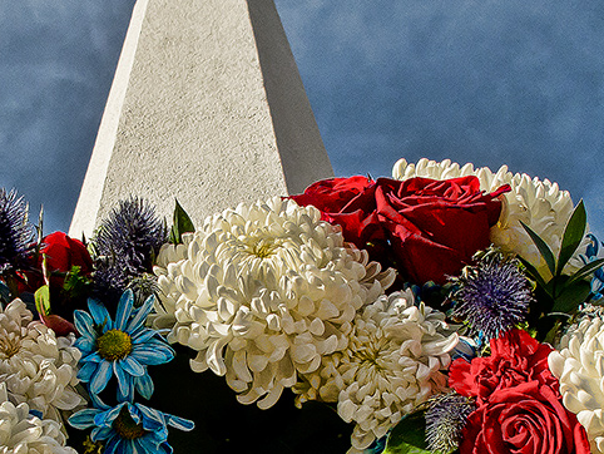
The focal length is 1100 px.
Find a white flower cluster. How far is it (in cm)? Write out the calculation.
Location: (262, 296)
Edge pixels: (154, 319), (390, 274)
Size in the image = sqrt((390 - 154)^2 + (319 - 274)^2) = 240 px
Physical size: about 11.0 cm
Depth = focal length * physical size / size in the image = 1100 * 11.0 / 240 = 50.4 cm
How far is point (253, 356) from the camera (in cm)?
49.9
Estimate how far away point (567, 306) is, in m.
0.538
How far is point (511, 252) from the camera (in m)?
0.558
